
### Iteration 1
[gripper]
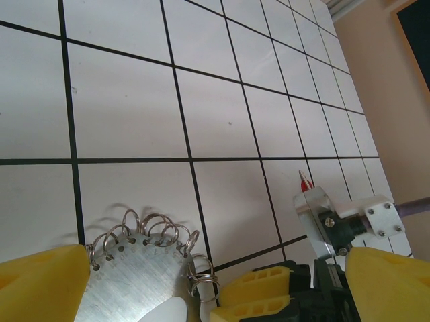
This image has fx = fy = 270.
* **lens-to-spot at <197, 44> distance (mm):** 303

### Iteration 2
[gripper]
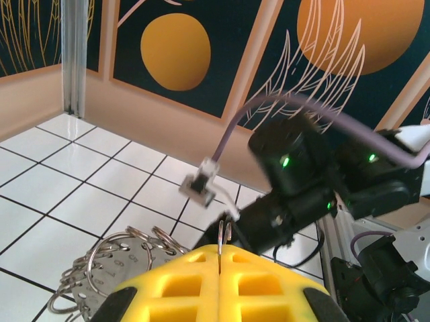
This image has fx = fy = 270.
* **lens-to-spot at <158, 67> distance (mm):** 665
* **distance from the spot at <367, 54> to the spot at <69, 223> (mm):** 660
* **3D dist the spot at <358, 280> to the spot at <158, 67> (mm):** 625
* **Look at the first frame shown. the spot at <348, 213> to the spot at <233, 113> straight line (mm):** 181

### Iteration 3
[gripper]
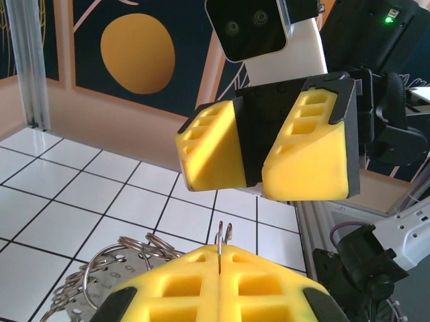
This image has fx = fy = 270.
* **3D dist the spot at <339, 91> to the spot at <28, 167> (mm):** 613
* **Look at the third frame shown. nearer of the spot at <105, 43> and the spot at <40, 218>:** spot at <40, 218>
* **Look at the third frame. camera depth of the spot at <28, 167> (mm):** 546
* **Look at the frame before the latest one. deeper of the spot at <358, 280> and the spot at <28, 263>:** spot at <358, 280>
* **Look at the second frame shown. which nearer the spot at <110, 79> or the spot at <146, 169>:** spot at <146, 169>
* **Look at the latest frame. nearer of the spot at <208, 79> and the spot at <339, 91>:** spot at <339, 91>
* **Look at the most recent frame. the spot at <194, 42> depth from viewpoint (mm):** 583
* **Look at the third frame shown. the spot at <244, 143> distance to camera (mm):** 173
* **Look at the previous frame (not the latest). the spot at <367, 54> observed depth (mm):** 553
